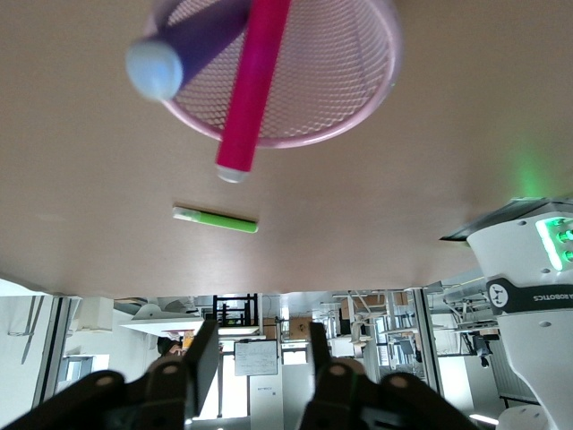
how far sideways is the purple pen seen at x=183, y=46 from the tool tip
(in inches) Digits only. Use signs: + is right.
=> -0.8
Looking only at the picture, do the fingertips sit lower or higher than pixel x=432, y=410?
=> higher
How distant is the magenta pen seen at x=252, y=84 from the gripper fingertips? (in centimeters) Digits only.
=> 11.4
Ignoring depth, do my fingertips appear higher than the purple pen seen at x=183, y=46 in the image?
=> no
